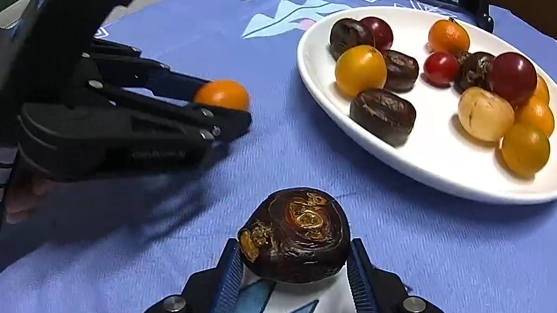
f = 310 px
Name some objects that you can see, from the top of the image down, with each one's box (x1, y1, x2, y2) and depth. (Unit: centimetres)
dark red grape: [360, 16, 393, 51]; 23.5 cm
beige round fruit: [335, 45, 387, 99]; 19.2 cm
red cherry tomato: [424, 52, 460, 87]; 22.2 cm
dark red grape: [488, 52, 537, 107]; 16.5 cm
beige round fruit: [458, 87, 515, 143]; 17.0 cm
beige round fruit: [500, 122, 551, 178]; 15.4 cm

